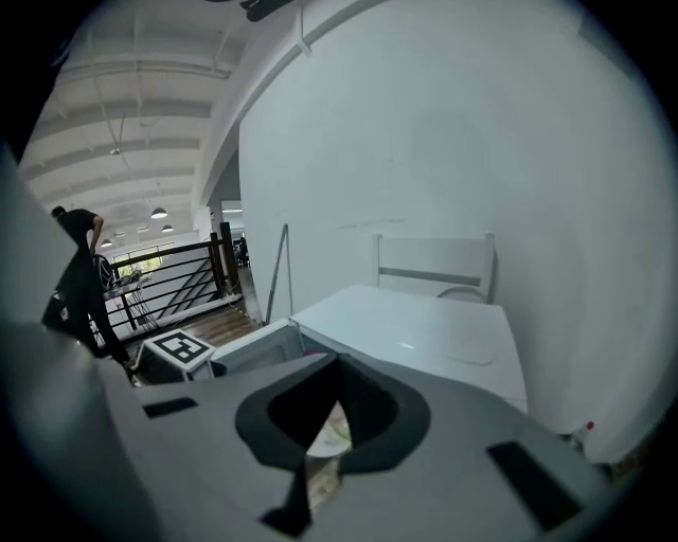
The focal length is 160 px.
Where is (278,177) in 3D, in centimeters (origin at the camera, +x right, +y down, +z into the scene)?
(-35.6, -55.3, 81.3)

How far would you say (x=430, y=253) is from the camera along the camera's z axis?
1.342 ft

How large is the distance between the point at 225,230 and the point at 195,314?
4.383 feet

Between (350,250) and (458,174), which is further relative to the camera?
(350,250)

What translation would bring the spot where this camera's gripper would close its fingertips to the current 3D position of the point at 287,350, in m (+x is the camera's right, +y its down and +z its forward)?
(-0.110, 0.122, 0.223)

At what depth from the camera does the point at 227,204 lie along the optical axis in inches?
148.94

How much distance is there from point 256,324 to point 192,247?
4.720ft

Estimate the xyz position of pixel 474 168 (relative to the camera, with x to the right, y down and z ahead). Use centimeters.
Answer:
(34.7, -27.0, 29.8)

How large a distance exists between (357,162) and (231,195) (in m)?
4.605

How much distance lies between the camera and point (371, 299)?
0.419m

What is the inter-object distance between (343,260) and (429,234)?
341 mm

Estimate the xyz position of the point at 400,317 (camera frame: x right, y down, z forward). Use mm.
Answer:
(129, 93, 320)

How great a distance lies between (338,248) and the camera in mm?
654

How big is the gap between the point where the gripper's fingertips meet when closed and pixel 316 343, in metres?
0.236

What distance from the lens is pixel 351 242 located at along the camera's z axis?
2.002ft

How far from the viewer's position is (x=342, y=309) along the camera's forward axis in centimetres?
38.1

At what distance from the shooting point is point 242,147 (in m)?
1.072

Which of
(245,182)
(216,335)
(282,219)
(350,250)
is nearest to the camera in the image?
(350,250)

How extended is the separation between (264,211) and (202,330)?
1.659m

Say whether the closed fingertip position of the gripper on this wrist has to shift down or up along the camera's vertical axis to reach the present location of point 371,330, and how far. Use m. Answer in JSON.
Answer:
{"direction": "down", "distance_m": 0.055}

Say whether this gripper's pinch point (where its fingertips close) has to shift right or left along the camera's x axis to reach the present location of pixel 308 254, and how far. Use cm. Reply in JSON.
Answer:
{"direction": "left", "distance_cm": 14.7}

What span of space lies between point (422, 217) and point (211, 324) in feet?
7.753

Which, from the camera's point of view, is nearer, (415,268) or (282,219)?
(415,268)

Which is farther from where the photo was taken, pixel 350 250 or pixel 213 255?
pixel 213 255

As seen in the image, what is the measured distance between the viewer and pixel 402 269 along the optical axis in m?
0.477

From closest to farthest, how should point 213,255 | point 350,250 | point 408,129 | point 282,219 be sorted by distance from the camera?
point 408,129, point 350,250, point 282,219, point 213,255

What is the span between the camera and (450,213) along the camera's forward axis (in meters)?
0.372
